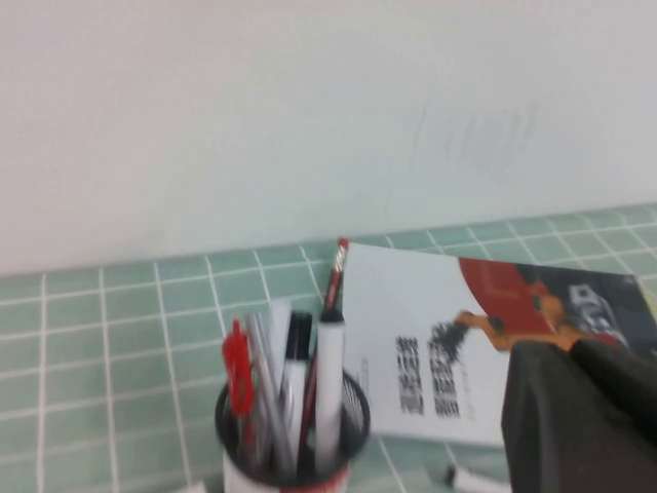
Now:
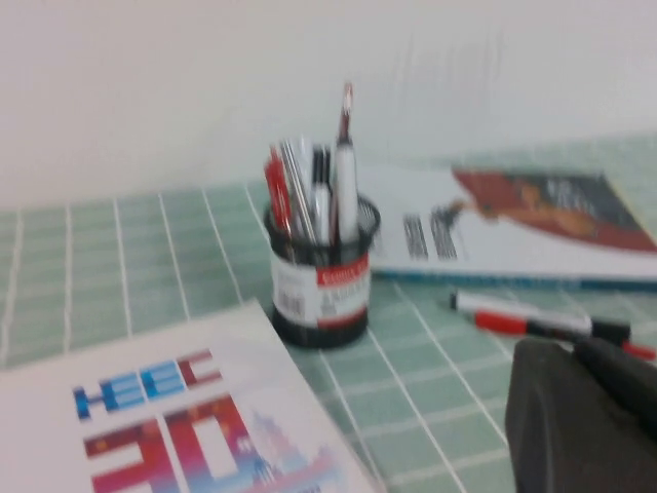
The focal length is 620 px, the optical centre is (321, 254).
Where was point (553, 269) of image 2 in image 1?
hidden
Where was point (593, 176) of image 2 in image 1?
[625, 274]
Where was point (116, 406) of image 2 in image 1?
out of view
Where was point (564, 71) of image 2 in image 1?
[601, 145]
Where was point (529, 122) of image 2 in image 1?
[552, 199]
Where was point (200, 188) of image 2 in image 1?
[152, 265]
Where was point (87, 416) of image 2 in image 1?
out of view
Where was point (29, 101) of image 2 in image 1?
out of view
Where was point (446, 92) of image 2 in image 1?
[458, 167]
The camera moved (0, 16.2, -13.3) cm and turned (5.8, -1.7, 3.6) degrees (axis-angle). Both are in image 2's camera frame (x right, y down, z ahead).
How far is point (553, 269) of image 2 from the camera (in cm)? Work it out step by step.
Match in image 1: hidden, so can't triangulate
Estimated depth ~ 58.7 cm
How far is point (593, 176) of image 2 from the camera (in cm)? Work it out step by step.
Match in image 1: (625, 274)
Lens distortion: small
Without the rotation = (625, 274) rotated by (-5.8, 1.7, -3.6) degrees = (653, 318)
Disparity in y = 318 - 176 = 142 px
Pixels from centre = 318 - 254 = 64 px
Depth = (focal length * move down - pixels from centre * move ahead) / disparity = (620 * 16.2 - 64 * (-13.3)) / 142 = (10044 - (-851.2)) / 142 = 10895.2 / 142 = 76.7 cm
